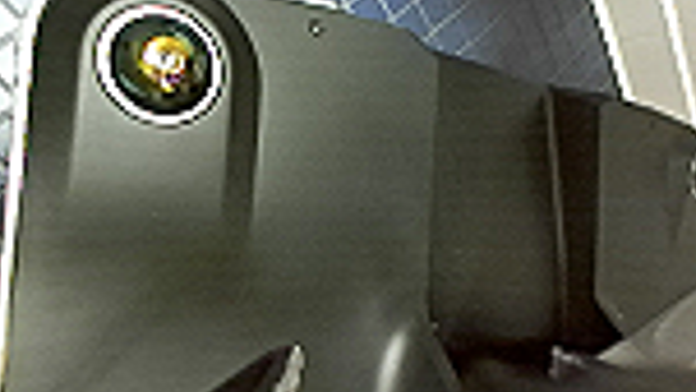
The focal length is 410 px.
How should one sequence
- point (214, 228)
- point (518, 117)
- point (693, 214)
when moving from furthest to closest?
1. point (693, 214)
2. point (518, 117)
3. point (214, 228)

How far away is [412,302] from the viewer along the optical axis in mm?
263

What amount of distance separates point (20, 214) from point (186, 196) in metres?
0.06

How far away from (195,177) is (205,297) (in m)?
0.06

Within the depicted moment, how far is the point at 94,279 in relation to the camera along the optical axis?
178mm

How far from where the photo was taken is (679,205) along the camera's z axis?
0.43 m

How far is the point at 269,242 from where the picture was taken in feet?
0.72

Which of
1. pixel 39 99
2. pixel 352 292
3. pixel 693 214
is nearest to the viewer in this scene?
pixel 39 99

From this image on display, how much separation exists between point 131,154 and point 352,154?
117mm

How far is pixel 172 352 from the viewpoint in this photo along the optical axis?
19.4 centimetres

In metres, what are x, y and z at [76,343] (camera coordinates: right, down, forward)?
(-0.117, 0.064, 0.175)

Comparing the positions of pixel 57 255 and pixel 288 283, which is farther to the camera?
pixel 288 283

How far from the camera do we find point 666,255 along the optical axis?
0.41 metres

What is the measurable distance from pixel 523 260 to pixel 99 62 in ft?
1.11

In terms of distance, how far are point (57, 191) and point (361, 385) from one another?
18.8 cm

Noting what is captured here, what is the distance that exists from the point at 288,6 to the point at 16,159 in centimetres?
14.9

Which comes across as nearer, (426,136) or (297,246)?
(297,246)

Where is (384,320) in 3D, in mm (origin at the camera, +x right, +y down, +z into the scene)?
(23, 77, 253)

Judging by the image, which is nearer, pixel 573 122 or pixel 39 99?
pixel 39 99

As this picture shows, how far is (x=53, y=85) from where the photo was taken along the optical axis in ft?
0.56

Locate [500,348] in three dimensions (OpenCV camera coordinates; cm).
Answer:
(12.5, 12.6, 33.8)

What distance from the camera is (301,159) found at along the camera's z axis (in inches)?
8.98

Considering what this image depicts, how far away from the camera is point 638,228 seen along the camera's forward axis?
39.1 cm
